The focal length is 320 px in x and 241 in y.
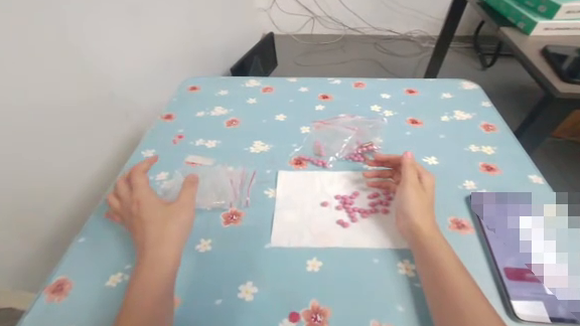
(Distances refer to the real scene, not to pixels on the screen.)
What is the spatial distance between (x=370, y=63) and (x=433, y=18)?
0.619 m

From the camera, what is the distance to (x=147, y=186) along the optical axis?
0.366 m

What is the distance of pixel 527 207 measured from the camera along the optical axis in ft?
1.288

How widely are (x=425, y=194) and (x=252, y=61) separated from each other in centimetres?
118.1

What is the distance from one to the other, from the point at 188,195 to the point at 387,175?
24.7 cm

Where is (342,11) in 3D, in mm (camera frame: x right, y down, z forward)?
(346, -1305, 1851)

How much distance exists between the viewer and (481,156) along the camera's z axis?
0.480m

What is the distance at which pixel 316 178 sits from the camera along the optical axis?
1.551 ft

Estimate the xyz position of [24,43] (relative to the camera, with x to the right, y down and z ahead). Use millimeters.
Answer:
(-538, -316, 616)

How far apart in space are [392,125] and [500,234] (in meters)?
0.242

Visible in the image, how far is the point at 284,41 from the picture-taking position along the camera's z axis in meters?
1.976

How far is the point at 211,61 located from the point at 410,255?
1.224 m

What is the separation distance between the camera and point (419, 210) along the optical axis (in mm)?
374

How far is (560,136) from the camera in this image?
4.418 feet

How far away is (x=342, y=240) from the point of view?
0.416 metres

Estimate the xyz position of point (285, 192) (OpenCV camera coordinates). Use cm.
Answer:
(-0.4, 4.9, 46.5)

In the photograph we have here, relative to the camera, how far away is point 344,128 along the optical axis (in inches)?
20.26

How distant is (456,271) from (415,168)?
13.3 centimetres
